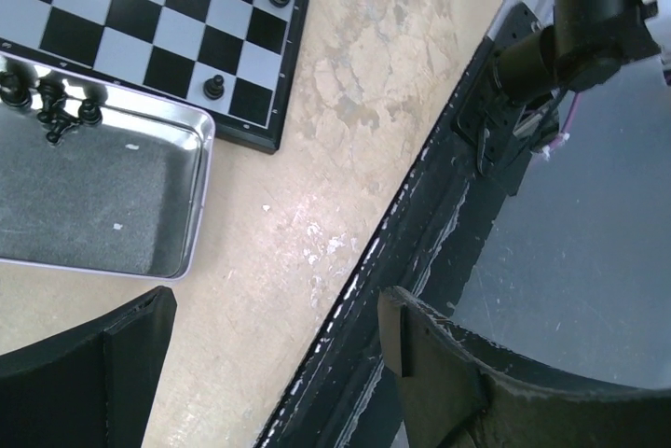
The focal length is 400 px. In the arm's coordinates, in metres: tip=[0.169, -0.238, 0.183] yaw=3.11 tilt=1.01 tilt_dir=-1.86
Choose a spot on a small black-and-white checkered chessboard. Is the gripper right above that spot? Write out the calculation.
Small black-and-white checkered chessboard: at (152, 46)
Where the gripper would land: (202, 286)
Offset right in the image ~ -0.047 m
Offset up in the image ~ 0.172 m
Image right, in the arm's axes = (cos(yaw), sin(yaw)) = (cos(3.11), sin(3.11)) = (-1.000, 0.032)
Image up, in the arm's axes = (-sin(yaw), cos(yaw)) = (-0.032, -1.000)
Move = offset right * image right + offset up * image up = -0.047 * (-1.000, 0.032) + 0.172 * (-0.032, -1.000) = (0.041, -0.174) m
New position = tip + move = (0.169, -0.238) + (0.041, -0.174) = (0.210, -0.412) m
Length of the move = sqrt(0.041**2 + (-0.174)**2) = 0.179 m
Lined up (within 0.02 m)? 0.179 >= 0.02, so no
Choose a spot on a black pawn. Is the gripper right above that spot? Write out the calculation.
Black pawn: at (212, 86)
Where the gripper would land: (202, 286)
Offset right in the image ~ -0.004 m
Offset up in the image ~ 0.147 m
Image right, in the arm's axes = (cos(yaw), sin(yaw)) = (cos(3.11), sin(3.11)) = (-1.000, 0.032)
Image up, in the arm's axes = (-sin(yaw), cos(yaw)) = (-0.032, -1.000)
Move = offset right * image right + offset up * image up = -0.004 * (-1.000, 0.032) + 0.147 * (-0.032, -1.000) = (-0.001, -0.147) m
New position = tip + move = (0.169, -0.238) + (-0.001, -0.147) = (0.168, -0.385) m
Length of the move = sqrt((-0.001)**2 + (-0.147)**2) = 0.147 m
Lined up (within 0.02 m)? 0.147 >= 0.02, so no
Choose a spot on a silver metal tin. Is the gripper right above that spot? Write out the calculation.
Silver metal tin: at (89, 204)
Where the gripper would land: (202, 286)
Offset right in the image ~ -0.081 m
Offset up in the image ~ 0.055 m
Image right, in the arm's axes = (cos(yaw), sin(yaw)) = (cos(3.11), sin(3.11)) = (-1.000, 0.032)
Image up, in the arm's axes = (-sin(yaw), cos(yaw)) = (-0.032, -1.000)
Move = offset right * image right + offset up * image up = -0.081 * (-1.000, 0.032) + 0.055 * (-0.032, -1.000) = (0.079, -0.058) m
New position = tip + move = (0.169, -0.238) + (0.079, -0.058) = (0.248, -0.296) m
Length of the move = sqrt(0.079**2 + (-0.058)**2) = 0.098 m
Lined up (within 0.02 m)? 0.098 >= 0.02, so no
